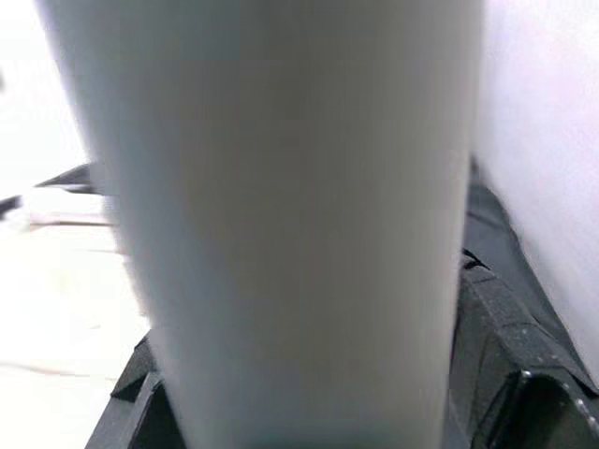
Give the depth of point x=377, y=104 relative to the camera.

approx. 4.1 cm

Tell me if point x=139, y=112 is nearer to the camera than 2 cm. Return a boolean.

false

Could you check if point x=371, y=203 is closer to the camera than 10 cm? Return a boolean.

true

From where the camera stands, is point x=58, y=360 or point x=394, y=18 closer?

point x=394, y=18

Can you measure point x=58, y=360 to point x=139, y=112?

approx. 26.5 cm

